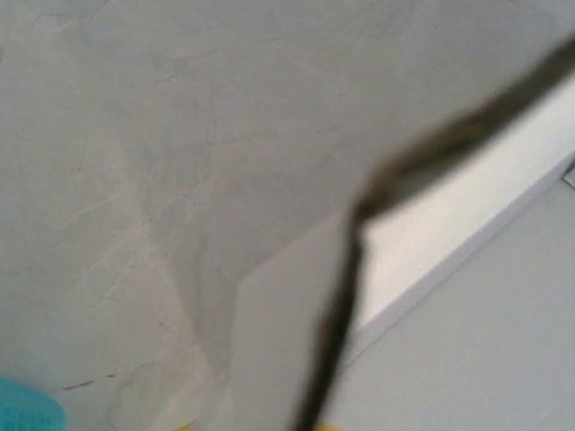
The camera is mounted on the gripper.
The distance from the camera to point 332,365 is 192 mm.
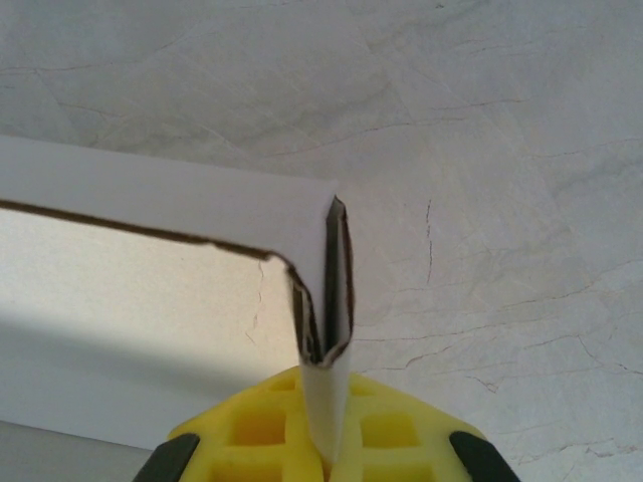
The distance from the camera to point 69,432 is 185 mm.
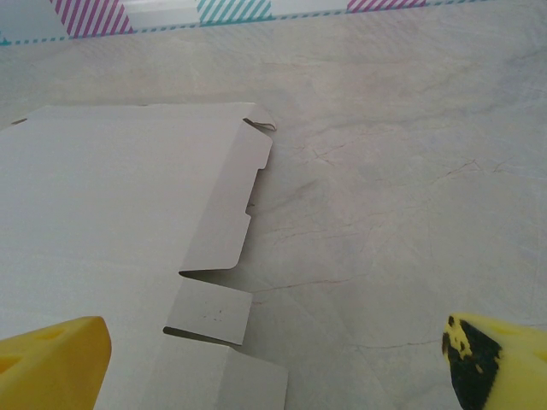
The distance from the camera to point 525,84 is 256 mm.
